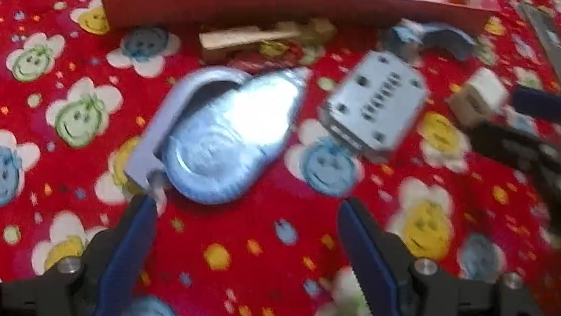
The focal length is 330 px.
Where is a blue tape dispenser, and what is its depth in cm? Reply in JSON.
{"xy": [227, 135], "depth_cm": 14.0}
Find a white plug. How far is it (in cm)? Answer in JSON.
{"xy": [479, 96], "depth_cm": 14.8}
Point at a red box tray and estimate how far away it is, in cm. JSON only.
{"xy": [291, 8], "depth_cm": 17.3}
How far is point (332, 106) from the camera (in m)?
0.16
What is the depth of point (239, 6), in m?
0.17
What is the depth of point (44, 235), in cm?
11.7
